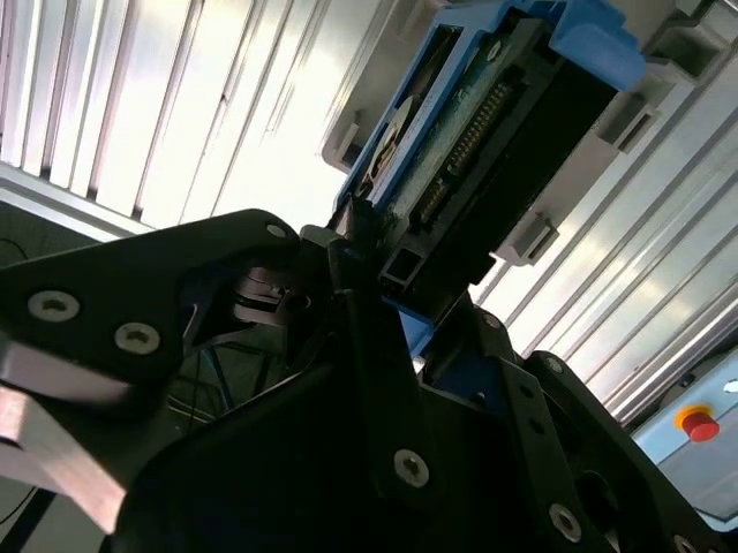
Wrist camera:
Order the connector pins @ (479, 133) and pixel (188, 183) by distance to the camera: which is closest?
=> Measured from the camera, the closer of the connector pins @ (479, 133) and pixel (188, 183) is the connector pins @ (479, 133).
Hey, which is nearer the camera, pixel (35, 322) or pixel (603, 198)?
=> Checking pixel (35, 322) against pixel (603, 198), the one with less depth is pixel (35, 322).
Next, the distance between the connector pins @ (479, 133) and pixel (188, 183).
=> The real-world distance between the connector pins @ (479, 133) and pixel (188, 183) is approximately 34.4 cm.
